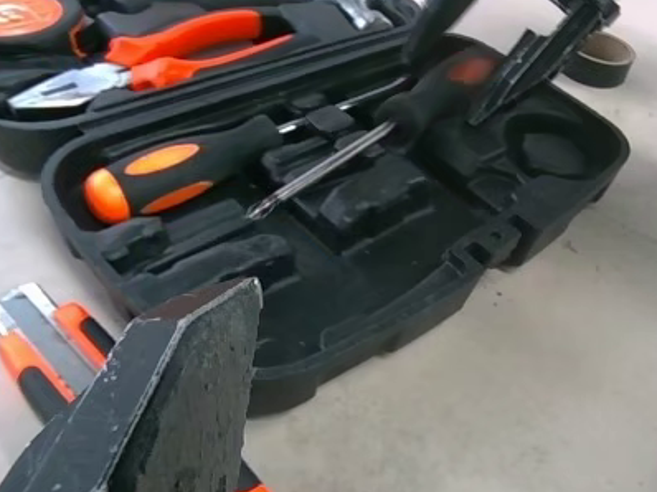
Carrying the orange handle near (210, 30) to the tester screwdriver near (446, 89) means a horizontal move to the right in the frame.
In order to be centred horizontally, the black-and-orange handle near (152, 180) would have to be shifted to the right.
Along the image's vertical axis, the tester screwdriver near (446, 89) is displaced from the black-and-orange handle near (152, 180) in this direction: up.
In image terms, the vertical direction the black-and-orange handle near (152, 180) must move to reach the orange handle near (210, 30) is up.
